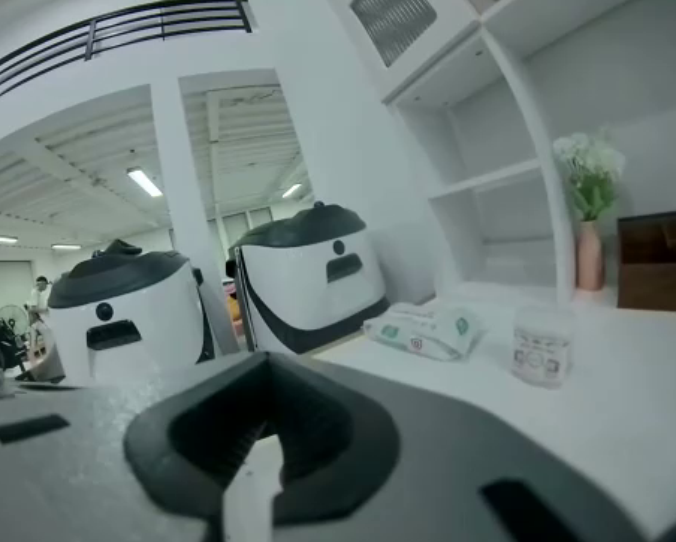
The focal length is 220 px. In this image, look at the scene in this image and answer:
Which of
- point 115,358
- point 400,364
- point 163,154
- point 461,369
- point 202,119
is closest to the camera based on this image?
point 461,369

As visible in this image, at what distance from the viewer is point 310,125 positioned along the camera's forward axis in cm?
122.6

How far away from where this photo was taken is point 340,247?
809 millimetres

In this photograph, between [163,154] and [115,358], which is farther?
[163,154]

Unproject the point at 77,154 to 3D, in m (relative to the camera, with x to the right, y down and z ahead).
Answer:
(-2.665, -1.193, 1.158)

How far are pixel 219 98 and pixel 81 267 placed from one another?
1.862m

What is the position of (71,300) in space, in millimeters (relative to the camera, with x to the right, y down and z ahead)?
(-719, 112, 353)

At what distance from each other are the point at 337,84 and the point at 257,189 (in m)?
3.197

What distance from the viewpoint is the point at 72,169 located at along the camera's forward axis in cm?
127.4

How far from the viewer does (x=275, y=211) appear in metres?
4.095

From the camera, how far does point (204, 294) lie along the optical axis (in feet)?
3.860

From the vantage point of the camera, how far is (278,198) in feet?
13.484

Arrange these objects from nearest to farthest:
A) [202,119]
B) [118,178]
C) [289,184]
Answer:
[202,119], [118,178], [289,184]

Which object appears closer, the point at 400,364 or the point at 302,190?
the point at 400,364

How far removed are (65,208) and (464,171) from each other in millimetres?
4506

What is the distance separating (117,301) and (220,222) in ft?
11.906

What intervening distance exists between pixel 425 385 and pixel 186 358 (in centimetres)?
63.2

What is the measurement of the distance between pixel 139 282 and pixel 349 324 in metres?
0.702

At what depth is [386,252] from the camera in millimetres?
1049

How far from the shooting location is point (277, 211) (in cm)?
411.6

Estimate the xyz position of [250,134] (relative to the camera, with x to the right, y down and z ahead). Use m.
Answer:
(-1.079, -1.815, 2.492)

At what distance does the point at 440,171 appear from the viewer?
1.803 ft

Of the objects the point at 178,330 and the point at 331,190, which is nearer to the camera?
the point at 178,330
